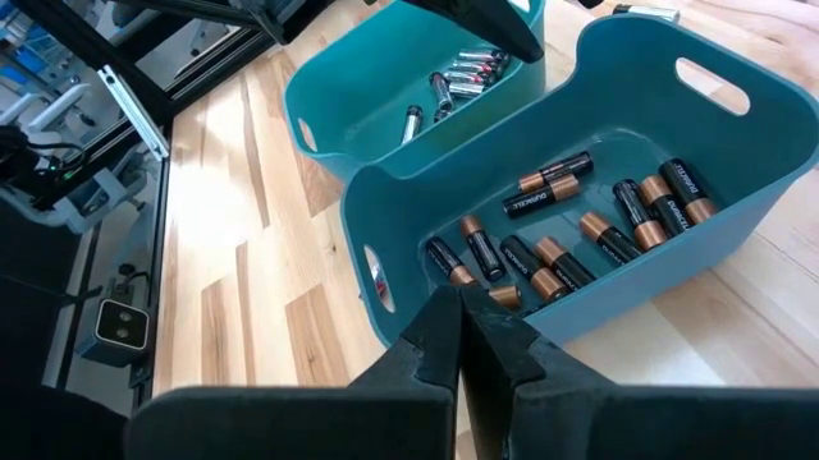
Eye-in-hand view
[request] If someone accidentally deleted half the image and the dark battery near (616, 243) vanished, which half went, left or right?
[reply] right
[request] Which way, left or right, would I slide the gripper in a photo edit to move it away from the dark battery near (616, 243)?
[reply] left
